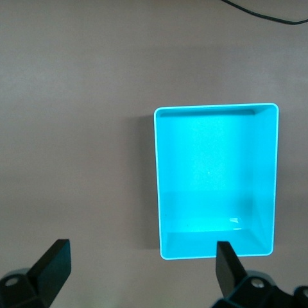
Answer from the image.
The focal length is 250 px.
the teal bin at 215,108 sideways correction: 0.122 meters to the right
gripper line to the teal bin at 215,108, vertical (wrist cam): 0.113 meters up
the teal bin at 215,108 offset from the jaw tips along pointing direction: 0.352 meters
